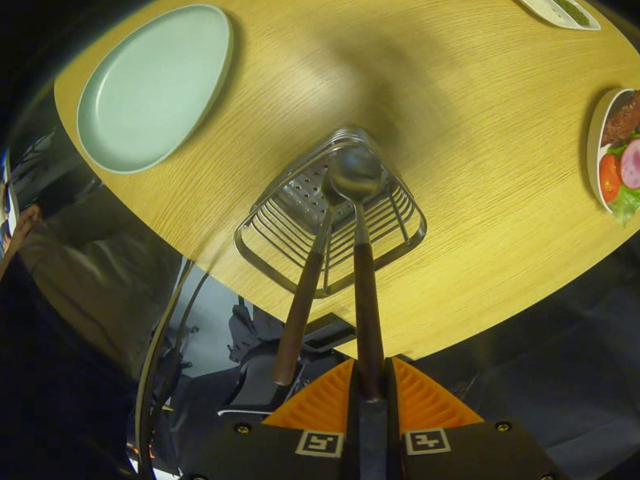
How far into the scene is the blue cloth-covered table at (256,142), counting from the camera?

not in this picture

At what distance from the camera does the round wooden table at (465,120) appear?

0.176 meters

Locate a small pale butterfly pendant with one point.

can't see any small pale butterfly pendant

